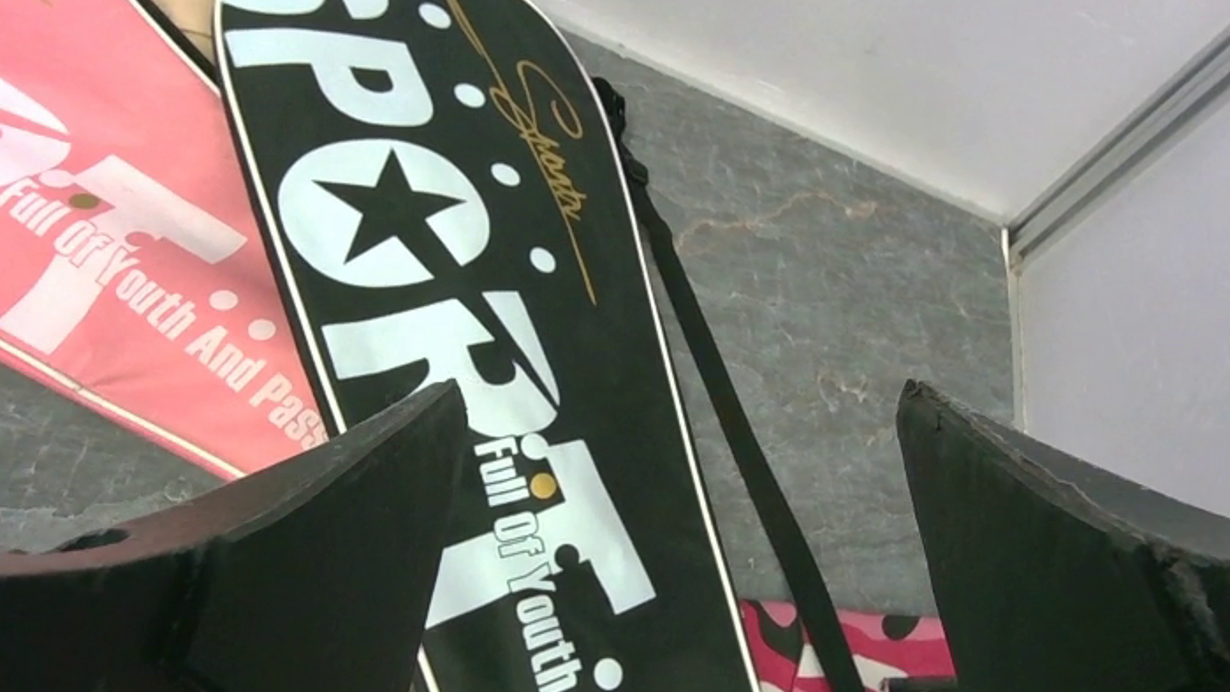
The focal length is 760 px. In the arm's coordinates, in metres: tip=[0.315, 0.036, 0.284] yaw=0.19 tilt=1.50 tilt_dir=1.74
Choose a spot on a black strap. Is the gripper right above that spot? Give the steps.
Black strap: pixel (794, 555)
Where the gripper would land: (516, 627)
Error right in the picture ≈ 0.155 m
Error up in the picture ≈ 0.060 m
Picture right, in the arm's axes = (cos(yaw), sin(yaw)) = (cos(0.19), sin(0.19)) = (0.982, 0.189)
Picture up, in the arm's axes = (-sin(yaw), cos(yaw)) = (-0.189, 0.982)
Move = error right × picture right + error up × picture up = 0.155 × (0.982, 0.189) + 0.060 × (-0.189, 0.982) = (0.141, 0.088) m
New position = tip + move = (0.315, 0.036) + (0.141, 0.088) = (0.456, 0.124) m
Distance to move = √(0.141² + 0.088²) = 0.166 m
Lined up (within 0.02 m)? 0.166 ≥ 0.02, so no
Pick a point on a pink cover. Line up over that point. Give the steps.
Pink cover: pixel (109, 280)
Where the gripper would land: (516, 627)
Error right in the picture ≈ -0.206 m
Error up in the picture ≈ 0.140 m
Picture right, in the arm's axes = (cos(yaw), sin(yaw)) = (cos(0.19), sin(0.19)) = (0.982, 0.189)
Picture up, in the arm's axes = (-sin(yaw), cos(yaw)) = (-0.189, 0.982)
Move = error right × picture right + error up × picture up = -0.206 × (0.982, 0.189) + 0.140 × (-0.189, 0.982) = (-0.229, 0.099) m
New position = tip + move = (0.315, 0.036) + (-0.229, 0.099) = (0.086, 0.135) m
Distance to move = √((-0.229)² + 0.099²) = 0.249 m
Lined up already (within 0.02 m)? 0.249 ≥ 0.02, so no
